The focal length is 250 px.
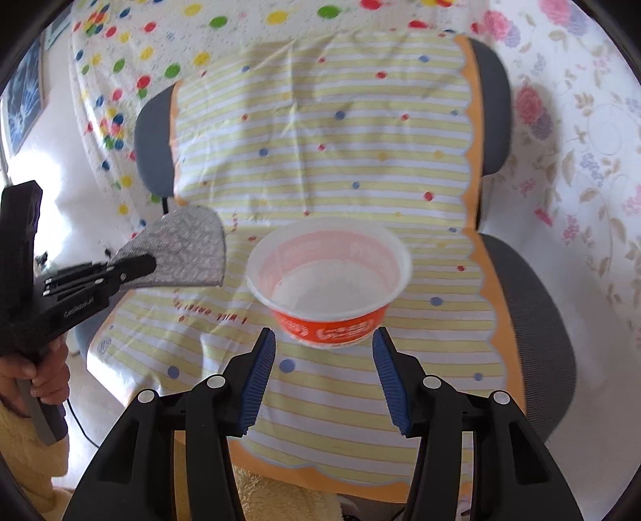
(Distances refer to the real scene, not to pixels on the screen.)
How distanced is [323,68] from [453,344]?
1.386 ft

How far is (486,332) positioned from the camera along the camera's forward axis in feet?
0.695

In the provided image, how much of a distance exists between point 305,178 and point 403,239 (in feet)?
0.618

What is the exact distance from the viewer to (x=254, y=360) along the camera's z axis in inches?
3.48

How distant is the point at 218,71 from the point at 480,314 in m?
0.561

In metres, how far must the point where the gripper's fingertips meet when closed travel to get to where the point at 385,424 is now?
0.109

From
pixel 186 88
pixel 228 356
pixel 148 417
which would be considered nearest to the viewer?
pixel 148 417

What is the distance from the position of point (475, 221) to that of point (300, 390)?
381 millimetres

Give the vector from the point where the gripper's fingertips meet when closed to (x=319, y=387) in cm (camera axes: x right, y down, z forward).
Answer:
(-0.4, 6.5, 7.4)

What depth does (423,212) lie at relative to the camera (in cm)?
38.0

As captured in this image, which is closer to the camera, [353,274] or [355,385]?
[355,385]

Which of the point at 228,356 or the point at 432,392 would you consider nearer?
the point at 432,392

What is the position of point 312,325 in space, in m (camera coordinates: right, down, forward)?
(-0.008, 0.041, 0.191)

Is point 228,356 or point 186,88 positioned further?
point 186,88

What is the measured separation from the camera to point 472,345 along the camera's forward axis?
0.678 feet

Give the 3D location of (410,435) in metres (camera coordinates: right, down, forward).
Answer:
(0.027, 0.051, 0.062)

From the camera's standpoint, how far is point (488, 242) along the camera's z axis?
32.3 centimetres

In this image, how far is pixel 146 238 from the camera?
182 mm

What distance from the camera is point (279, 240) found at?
25.8 cm

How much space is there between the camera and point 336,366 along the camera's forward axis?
0.218 metres

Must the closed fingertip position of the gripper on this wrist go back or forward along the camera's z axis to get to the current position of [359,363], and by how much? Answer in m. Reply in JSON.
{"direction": "forward", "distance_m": 0.089}

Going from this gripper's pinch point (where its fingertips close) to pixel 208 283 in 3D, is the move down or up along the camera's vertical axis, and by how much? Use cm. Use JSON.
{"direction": "up", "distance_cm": 2.6}

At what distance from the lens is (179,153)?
1.343ft

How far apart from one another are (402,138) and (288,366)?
35.2 cm

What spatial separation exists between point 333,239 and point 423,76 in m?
0.298

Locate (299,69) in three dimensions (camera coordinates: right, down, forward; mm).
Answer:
(-39, -325, 295)

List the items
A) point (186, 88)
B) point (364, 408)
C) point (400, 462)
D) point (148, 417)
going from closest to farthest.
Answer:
point (148, 417)
point (400, 462)
point (364, 408)
point (186, 88)
